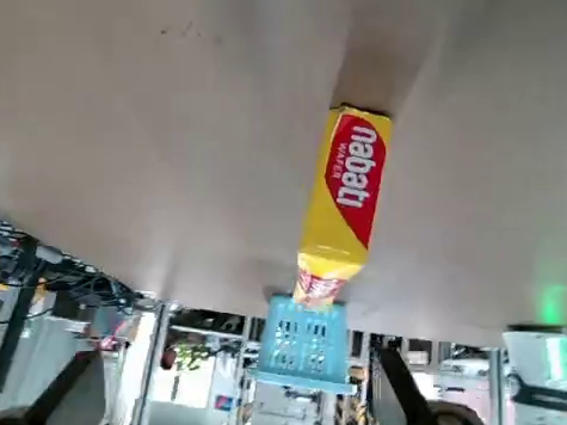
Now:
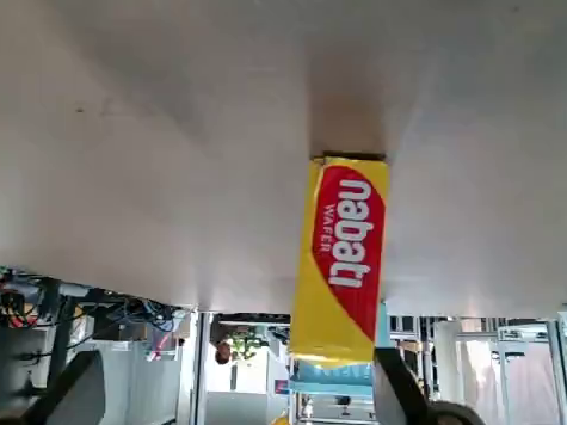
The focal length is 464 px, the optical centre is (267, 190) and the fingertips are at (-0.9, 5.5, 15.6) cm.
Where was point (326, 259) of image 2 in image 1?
[336, 183]
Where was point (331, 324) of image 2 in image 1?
[334, 232]
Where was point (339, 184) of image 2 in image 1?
[352, 129]
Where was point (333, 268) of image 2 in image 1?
[341, 191]
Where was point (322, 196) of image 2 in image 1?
[338, 135]
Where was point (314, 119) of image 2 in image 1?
[344, 68]
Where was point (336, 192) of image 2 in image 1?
[349, 134]
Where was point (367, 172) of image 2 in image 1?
[374, 123]
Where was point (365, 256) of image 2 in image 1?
[367, 185]
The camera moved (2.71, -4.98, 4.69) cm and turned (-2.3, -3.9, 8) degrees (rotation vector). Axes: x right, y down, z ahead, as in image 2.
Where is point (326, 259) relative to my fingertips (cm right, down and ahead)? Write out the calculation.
In image 1: (336, 183)
Lens distortion: small
With the camera's turn undone = (336, 183) rotated by (2.3, 3.9, -8) degrees = (366, 152)
Shift in y = 152 - 259 = -107 px
Pixels from centre = 152 - 190 = -38 px
Depth = (focal length * move down - pixels from centre * move ahead) / shift = (464 * (-4.98) - (-38) * 4.69) / (-107) = (-2310.72 - (-178.22)) / (-107) = -2132.5 / (-107) = 19.9 cm
Right of the camera = (x - centre x) * depth / focal length = (326 - 267) * 19.9 / 464 = 2.5 cm
Down from the camera = (y - centre y) * depth / focal length = (259 - 190) * 19.9 / 464 = 3.0 cm
From the fingertips = (right, down, depth) - fingertips = (2.5, 3.0, 19.9) - (-0.9, 5.5, 15.6) = (3.4, -2.5, 4.3) cm
Would the fingertips close on that exact spot? no
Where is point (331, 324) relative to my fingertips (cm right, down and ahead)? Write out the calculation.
In image 1: (334, 232)
Lens distortion: small
With the camera's turn undone = (334, 232) rotated by (2.3, 3.9, -8) degrees = (370, 202)
Shift in y = 202 - 324 = -122 px
Pixels from centre = 202 - 190 = 12 px
Depth = (focal length * move down - pixels from centre * move ahead) / shift = (464 * (-4.98) - 12 * 4.69) / (-122) = (-2310.72 - 56.28) / (-122) = -2367 / (-122) = 19.4 cm
Right of the camera = (x - centre x) * depth / focal length = (331 - 267) * 19.4 / 464 = 2.7 cm
Down from the camera = (y - centre y) * depth / focal length = (324 - 190) * 19.4 / 464 = 5.6 cm
From the fingertips = (right, down, depth) - fingertips = (2.7, 5.6, 19.4) - (-0.9, 5.5, 15.6) = (3.6, 0.1, 3.8) cm
Would the fingertips close on that exact spot? no
